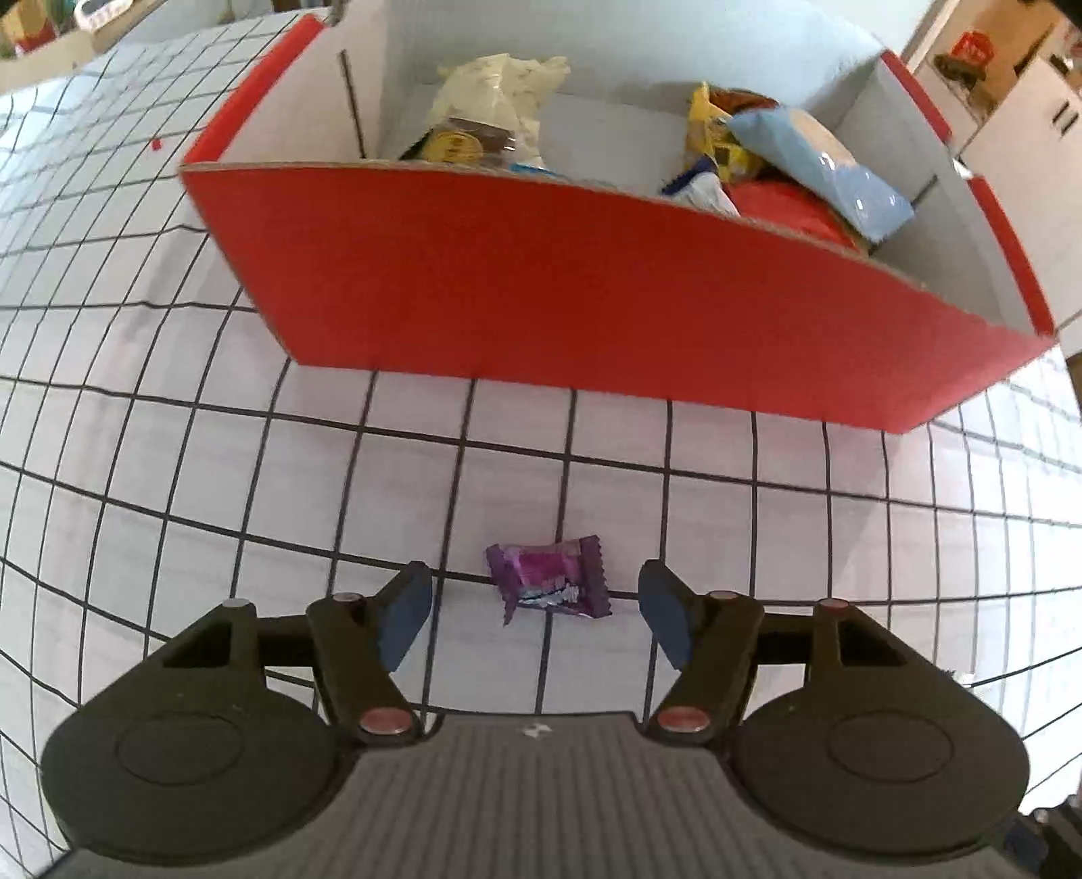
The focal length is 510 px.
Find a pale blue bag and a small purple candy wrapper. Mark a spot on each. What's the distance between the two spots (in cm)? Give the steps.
Pale blue bag: at (821, 169), depth: about 14.9 cm
Small purple candy wrapper: at (546, 585), depth: about 15.6 cm
Gap in the image plane: about 18.3 cm
Depth gap = 15.6 - 14.9 = 0.7 cm
Total distance = sqrt(gap in the image plane^2 + depth gap^2) = sqrt(18.3^2 + 0.7^2) = 18.3 cm
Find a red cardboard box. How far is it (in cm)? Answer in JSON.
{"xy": [541, 270], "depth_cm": 11.6}
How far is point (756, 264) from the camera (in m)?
0.101
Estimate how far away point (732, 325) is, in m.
0.131
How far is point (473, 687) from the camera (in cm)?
15.7
